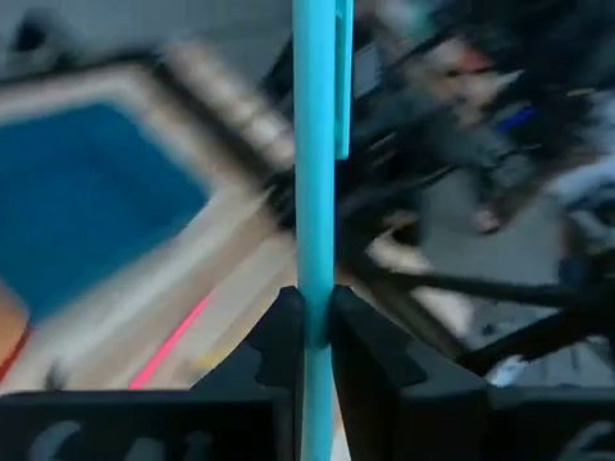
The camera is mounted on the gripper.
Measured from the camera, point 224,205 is 606 mm away.
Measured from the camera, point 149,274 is 468 mm away.
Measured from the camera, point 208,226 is 563 mm away.
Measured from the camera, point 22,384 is 333 mm away.
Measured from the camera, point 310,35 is 82 mm away.
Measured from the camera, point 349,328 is 81 mm away.
